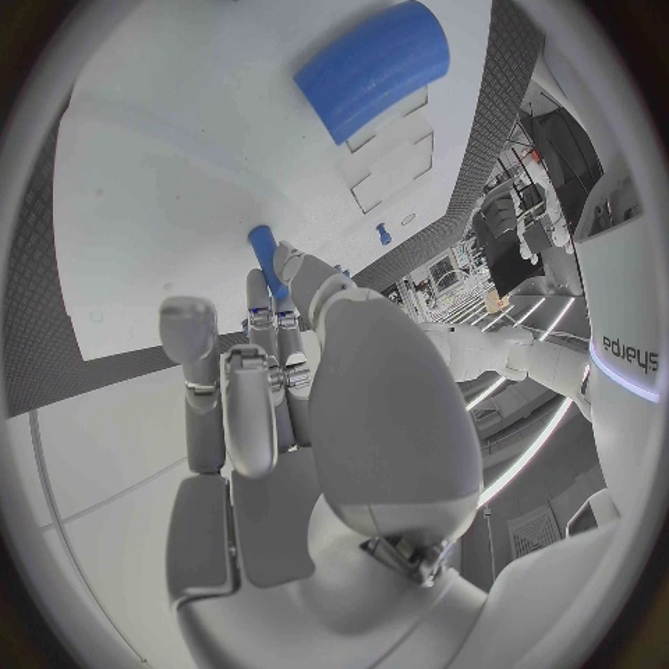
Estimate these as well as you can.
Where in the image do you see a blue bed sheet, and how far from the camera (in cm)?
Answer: Blue bed sheet not found.
